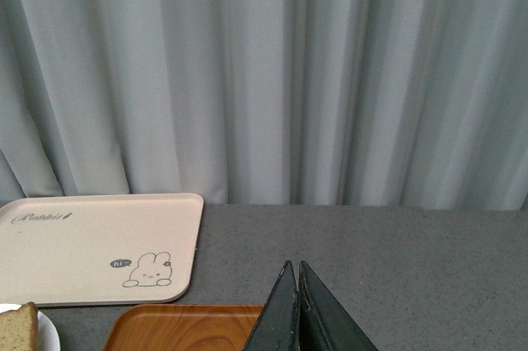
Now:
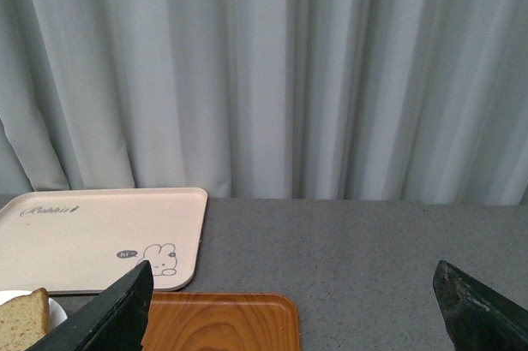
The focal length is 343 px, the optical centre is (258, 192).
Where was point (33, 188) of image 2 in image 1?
[24, 194]
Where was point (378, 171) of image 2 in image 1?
[377, 176]
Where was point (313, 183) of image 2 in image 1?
[311, 188]
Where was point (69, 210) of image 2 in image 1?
[62, 217]
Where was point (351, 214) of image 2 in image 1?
[350, 220]
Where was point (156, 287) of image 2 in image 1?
[150, 298]
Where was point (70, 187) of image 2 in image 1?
[63, 193]
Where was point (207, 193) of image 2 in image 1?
[203, 199]
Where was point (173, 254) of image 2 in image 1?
[168, 263]
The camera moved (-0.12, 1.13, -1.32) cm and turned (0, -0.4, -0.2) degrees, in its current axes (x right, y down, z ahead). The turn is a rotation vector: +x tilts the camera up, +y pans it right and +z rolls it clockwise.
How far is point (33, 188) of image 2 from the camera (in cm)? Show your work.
Same point in image 1: (24, 194)
Lens distortion: small
Corrected for the turn = (24, 194) rotated by (0, 0.4, 0.2) degrees = (27, 193)
Parallax in x = 27 − 33 = -6 px, too small to triangulate
Estimated depth ≈ 68.7 cm
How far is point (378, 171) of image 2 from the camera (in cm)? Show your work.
Same point in image 1: (377, 176)
Lens distortion: small
Corrected for the turn = (377, 176) rotated by (0, 0.4, 0.2) degrees = (380, 176)
Parallax in y = 176 − 171 = 5 px, too small to triangulate
Estimated depth ≈ 65.6 cm
